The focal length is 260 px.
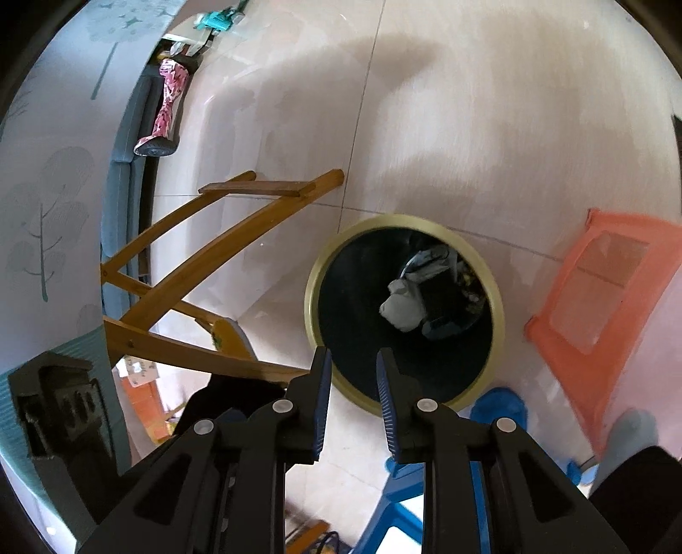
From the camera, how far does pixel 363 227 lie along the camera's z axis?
287 mm

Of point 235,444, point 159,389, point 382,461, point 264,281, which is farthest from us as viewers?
point 159,389

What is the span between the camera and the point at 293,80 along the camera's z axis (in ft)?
2.106

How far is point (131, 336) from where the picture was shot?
0.249 metres

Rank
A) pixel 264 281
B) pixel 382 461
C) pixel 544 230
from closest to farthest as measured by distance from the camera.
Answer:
pixel 544 230, pixel 382 461, pixel 264 281

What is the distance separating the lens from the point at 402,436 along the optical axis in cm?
7.4

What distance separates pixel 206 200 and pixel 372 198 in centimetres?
50.3

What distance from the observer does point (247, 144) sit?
2.595 ft

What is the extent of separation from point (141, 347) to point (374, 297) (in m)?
0.394

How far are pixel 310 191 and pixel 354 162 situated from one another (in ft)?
0.525

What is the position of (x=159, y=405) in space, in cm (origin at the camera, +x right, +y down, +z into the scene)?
(-222.0, 133.2, 219.1)

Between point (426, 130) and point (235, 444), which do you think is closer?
point (235, 444)

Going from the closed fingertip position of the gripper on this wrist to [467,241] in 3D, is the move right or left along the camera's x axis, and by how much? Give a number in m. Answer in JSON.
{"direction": "right", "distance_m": 0.239}

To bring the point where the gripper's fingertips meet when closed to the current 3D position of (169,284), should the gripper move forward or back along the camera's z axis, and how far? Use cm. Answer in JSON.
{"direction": "forward", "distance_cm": 17.2}

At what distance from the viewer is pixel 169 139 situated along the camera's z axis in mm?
1058

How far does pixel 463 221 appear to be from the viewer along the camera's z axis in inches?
18.81

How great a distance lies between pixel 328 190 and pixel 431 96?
1.128 feet

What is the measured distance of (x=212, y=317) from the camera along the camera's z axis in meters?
0.780

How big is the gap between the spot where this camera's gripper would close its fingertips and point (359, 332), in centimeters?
30.7

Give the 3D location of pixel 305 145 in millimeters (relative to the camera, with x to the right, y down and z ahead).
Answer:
(-126, -419, 658)

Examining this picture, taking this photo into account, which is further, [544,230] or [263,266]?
[263,266]

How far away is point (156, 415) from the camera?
214.5 centimetres

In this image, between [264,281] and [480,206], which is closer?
[480,206]

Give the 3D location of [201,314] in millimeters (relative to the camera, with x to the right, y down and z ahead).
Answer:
(-499, 79, 768)

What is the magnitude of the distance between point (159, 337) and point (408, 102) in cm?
68.5

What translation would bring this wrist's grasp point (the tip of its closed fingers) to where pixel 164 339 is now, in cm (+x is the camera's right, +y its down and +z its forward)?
(-27.2, 3.5, 17.4)

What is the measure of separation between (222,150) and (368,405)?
1.081 m
